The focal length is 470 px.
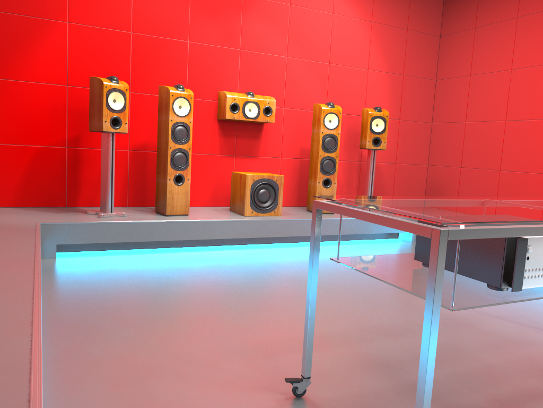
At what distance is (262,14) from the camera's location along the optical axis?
4.50 metres

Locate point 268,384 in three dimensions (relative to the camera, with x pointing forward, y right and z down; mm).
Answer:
(1674, -12, 643)

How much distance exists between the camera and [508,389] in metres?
1.75

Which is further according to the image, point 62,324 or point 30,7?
point 30,7

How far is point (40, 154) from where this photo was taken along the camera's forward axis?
3822 mm

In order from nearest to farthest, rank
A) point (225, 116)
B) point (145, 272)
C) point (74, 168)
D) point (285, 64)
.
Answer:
point (145, 272), point (74, 168), point (225, 116), point (285, 64)

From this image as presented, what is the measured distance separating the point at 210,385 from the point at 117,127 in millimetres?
2433

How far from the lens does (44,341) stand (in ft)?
6.30

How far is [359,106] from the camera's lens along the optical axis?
5.13 metres

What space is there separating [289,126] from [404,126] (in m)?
1.52

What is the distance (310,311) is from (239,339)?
612mm

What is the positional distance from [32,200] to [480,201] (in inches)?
136

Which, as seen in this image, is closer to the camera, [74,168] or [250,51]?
[74,168]

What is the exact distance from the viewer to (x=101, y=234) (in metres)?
3.35

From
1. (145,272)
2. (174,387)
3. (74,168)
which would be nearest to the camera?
(174,387)

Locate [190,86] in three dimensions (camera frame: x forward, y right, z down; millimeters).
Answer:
(4286, -742, -1071)

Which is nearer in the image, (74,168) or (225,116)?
(74,168)

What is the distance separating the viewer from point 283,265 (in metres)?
3.41

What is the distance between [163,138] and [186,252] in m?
0.94

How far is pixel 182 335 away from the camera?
2064mm

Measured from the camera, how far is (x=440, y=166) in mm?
5498

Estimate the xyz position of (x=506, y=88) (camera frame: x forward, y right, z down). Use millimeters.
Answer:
(4725, 2358, -1159)

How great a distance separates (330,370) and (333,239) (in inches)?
107
